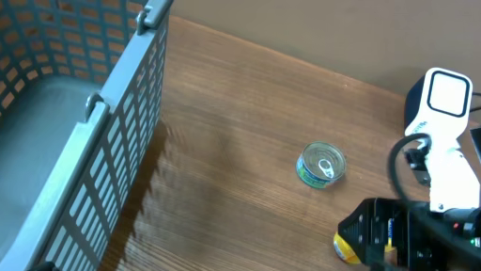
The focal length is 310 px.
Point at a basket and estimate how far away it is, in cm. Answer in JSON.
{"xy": [36, 117], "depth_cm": 48.8}
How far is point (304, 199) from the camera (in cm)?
50.0
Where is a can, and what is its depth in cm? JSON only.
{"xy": [321, 160], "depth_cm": 50.5}
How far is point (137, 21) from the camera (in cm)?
24.7
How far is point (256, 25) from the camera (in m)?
0.67
